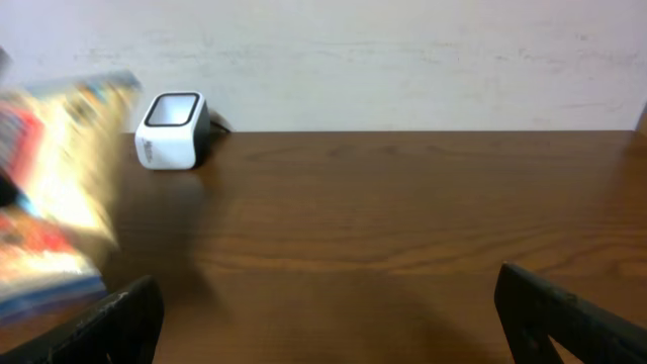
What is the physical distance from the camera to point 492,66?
1.805 feet

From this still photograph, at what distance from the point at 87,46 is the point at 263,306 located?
54.8 cm

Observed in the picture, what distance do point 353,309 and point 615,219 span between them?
1.095 feet

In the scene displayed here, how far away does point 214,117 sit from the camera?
0.61m

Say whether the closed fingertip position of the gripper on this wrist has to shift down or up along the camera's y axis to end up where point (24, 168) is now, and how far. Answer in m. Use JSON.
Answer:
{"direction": "up", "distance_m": 0.043}

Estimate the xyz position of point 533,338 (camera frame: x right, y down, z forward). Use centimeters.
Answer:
(5.3, 3.9, 8.0)

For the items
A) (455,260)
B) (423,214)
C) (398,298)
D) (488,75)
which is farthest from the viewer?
(488,75)

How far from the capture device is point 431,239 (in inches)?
13.95

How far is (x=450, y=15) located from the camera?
0.51 meters

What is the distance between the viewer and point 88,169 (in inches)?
8.57

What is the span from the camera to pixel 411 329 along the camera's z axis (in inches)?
10.32

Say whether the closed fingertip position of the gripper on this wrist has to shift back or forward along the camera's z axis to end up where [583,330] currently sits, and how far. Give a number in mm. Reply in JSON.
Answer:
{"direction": "back", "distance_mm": 33}

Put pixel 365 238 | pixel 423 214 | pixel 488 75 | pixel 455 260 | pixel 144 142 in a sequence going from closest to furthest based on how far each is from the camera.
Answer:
pixel 455 260, pixel 365 238, pixel 423 214, pixel 144 142, pixel 488 75

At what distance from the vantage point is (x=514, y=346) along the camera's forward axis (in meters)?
0.09

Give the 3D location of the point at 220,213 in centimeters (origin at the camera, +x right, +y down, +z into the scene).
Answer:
(-12.2, 4.1, 40.1)

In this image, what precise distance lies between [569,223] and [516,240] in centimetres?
7.9

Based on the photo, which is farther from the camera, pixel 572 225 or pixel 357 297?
pixel 572 225

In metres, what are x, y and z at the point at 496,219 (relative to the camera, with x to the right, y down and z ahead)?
(0.205, 0.046, 0.380)

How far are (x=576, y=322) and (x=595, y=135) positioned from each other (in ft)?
2.24

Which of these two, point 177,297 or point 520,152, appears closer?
point 177,297

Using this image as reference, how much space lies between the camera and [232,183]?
18.14 inches

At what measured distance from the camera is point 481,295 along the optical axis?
289mm

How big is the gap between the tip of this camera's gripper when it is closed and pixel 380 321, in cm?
19.8

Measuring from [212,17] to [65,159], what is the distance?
391 mm

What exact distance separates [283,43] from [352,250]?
14.54 inches

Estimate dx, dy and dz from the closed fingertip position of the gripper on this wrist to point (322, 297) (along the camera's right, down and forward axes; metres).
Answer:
(0.002, 0.069, 0.197)

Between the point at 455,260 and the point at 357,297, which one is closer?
the point at 357,297
